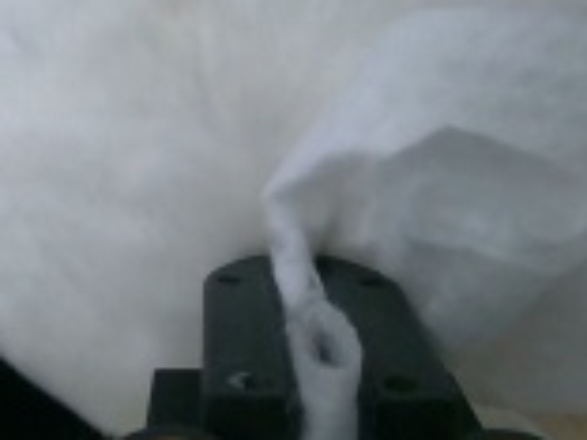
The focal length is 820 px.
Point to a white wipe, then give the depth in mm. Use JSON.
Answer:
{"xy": [543, 238], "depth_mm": 100}

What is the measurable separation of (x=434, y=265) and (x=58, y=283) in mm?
53

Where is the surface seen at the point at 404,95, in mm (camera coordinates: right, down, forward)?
(12, -13, 90)

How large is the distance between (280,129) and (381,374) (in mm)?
32

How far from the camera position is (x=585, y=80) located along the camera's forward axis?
9.0 centimetres

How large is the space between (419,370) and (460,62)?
1.31 inches

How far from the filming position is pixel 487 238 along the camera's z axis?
0.308 ft

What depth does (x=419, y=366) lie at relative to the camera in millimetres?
79

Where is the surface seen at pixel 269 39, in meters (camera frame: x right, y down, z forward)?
(-0.003, -0.024, 0.109)

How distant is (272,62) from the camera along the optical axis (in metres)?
0.110

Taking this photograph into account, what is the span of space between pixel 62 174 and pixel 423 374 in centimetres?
5.7

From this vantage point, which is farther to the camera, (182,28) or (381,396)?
(182,28)

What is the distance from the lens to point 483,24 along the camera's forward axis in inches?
3.50

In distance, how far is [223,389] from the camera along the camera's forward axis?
7.4 cm

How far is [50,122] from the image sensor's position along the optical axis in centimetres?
10.7

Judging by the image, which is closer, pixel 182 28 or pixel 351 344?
pixel 351 344

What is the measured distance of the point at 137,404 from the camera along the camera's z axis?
0.368 feet

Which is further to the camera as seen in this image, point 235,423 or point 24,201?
point 24,201
